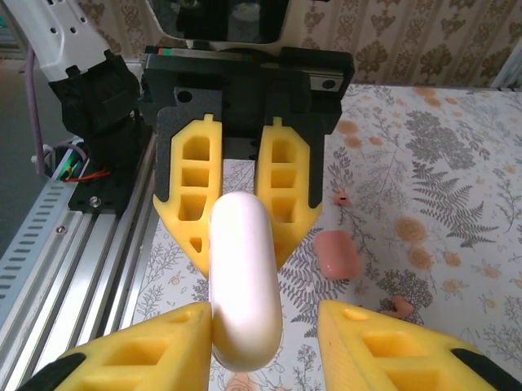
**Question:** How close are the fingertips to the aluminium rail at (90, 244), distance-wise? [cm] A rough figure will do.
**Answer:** 35 cm

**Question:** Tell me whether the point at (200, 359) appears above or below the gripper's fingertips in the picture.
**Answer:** below

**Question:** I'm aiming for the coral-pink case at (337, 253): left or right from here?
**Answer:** right

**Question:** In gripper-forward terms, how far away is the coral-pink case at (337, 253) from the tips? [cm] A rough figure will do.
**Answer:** 23 cm

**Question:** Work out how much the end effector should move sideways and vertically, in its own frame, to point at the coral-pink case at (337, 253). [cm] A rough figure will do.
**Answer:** 8 cm right and 14 cm down

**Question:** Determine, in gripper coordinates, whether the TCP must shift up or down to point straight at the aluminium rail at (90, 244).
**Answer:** down

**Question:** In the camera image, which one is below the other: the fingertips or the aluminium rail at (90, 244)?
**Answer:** the fingertips

